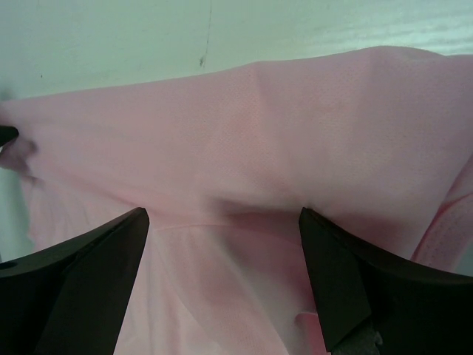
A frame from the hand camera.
* **the fabric at pixel x=357, y=137 distance from fingertips:** 7.3 cm.
